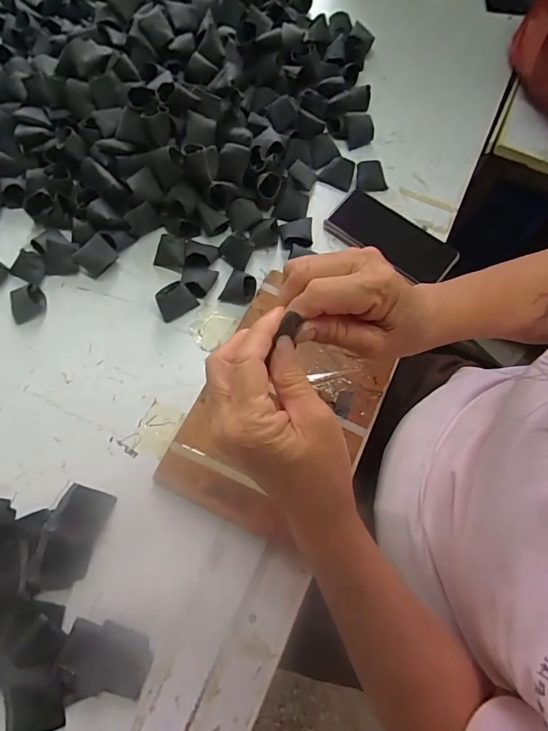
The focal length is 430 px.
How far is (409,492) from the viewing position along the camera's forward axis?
41.0 centimetres

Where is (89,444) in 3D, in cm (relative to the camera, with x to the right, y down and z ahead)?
(-19.6, 8.4, 45.2)

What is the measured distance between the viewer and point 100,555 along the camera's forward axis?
1.346 feet

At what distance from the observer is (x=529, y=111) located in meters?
0.63

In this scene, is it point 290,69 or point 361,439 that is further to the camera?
point 290,69

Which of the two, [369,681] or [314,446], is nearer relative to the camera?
[314,446]

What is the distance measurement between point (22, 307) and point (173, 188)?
0.747 ft

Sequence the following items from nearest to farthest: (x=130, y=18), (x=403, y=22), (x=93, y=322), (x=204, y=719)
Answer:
1. (x=204, y=719)
2. (x=93, y=322)
3. (x=130, y=18)
4. (x=403, y=22)

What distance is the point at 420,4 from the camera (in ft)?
2.25

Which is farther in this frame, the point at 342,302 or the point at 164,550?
the point at 164,550

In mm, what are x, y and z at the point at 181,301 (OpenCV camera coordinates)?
(-108, -75, 497)

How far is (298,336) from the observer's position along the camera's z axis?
0.25 m

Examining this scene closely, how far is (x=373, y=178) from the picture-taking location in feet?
1.84

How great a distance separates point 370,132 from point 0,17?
0.58m

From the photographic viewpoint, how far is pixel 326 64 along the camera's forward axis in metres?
0.61

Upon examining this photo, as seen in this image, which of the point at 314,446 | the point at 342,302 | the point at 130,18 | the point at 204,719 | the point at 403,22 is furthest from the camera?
the point at 403,22

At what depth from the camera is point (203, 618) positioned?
15.85 inches

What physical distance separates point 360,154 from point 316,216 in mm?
127

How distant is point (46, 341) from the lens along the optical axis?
0.49 meters

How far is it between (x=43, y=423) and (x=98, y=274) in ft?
0.61

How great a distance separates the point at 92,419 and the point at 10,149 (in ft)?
1.29

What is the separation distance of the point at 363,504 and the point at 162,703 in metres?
0.26

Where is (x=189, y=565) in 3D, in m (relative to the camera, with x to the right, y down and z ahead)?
(-0.082, 0.196, 0.418)
